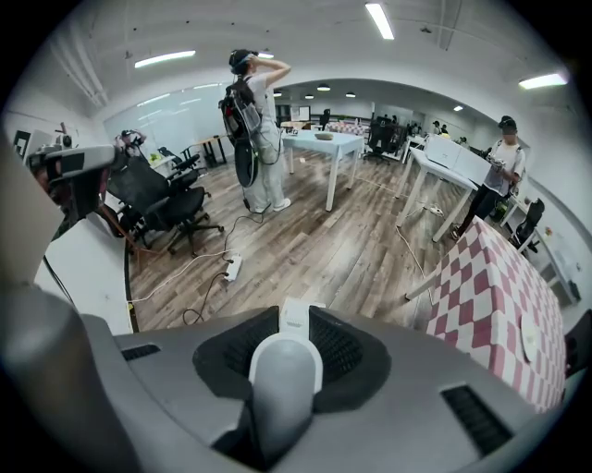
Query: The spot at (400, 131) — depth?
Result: 2.66m.
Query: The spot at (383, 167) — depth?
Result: 2.62m.
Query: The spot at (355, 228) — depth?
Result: 1.38m.
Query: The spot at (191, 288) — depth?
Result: 1.00m.
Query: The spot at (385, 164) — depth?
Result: 2.76m.
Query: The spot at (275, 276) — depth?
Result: 1.07m.
